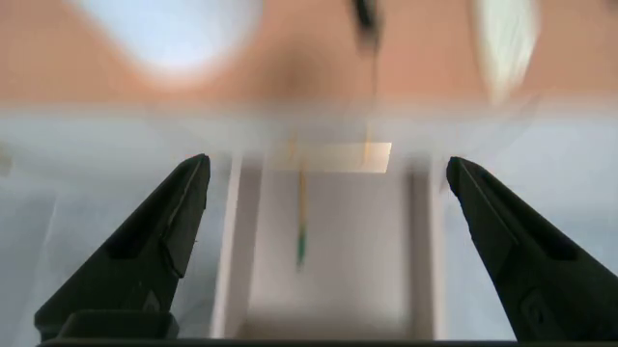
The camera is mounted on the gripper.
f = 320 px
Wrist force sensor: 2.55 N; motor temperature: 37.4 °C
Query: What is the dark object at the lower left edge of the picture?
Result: It is one of the gripper's black fingers.
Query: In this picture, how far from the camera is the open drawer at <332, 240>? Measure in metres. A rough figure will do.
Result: 0.64 m
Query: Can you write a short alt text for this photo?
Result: A blurry view between two black gripper fingers shows a pale, box-like space below a brownish surface with a few items on it.
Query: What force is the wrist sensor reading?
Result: 2.55 N
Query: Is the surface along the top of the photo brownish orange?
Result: Yes, it is.
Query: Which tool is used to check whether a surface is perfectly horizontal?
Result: A spirit level
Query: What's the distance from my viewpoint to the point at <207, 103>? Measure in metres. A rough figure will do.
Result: 0.29 m
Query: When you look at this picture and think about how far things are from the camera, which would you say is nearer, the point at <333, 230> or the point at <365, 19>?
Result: The point at <365, 19>
